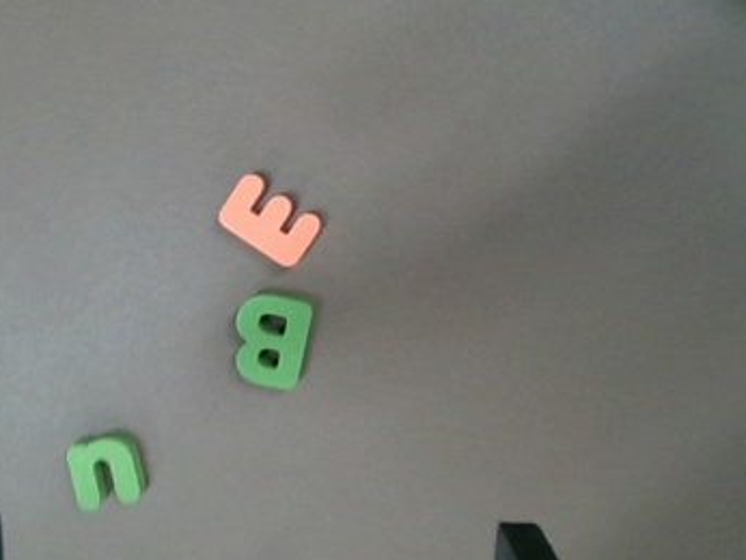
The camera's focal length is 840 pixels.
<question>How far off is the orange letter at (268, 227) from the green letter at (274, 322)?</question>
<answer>0.034 metres</answer>
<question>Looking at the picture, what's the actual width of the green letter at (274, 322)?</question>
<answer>0.024 metres</answer>
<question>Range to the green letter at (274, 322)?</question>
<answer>0.294 metres</answer>
